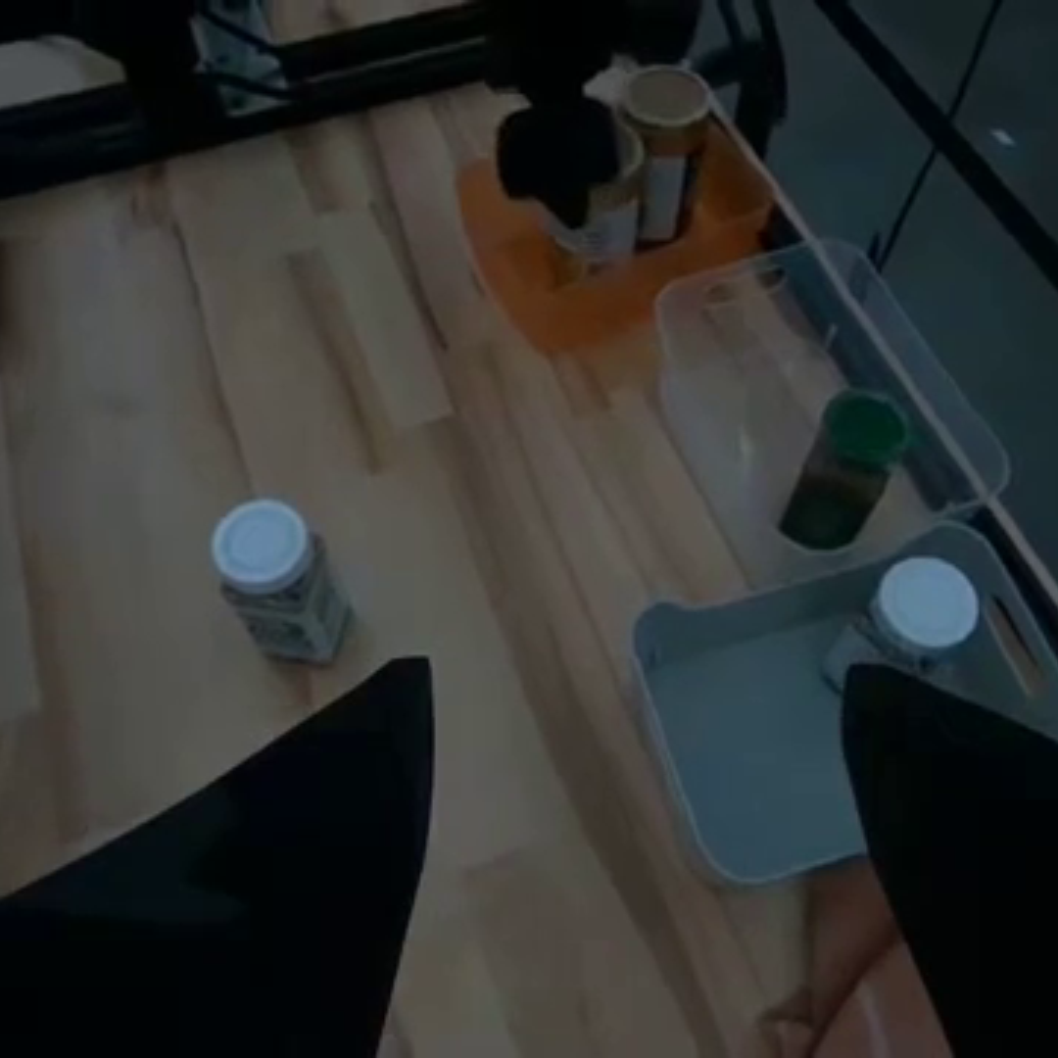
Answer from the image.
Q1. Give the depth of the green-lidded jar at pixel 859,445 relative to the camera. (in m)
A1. 0.478 metres

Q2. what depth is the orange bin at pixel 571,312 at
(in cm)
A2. 63.0 centimetres

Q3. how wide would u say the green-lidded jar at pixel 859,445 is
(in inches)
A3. 1.6 inches

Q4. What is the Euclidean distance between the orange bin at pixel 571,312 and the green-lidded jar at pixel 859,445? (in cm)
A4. 23.2 centimetres

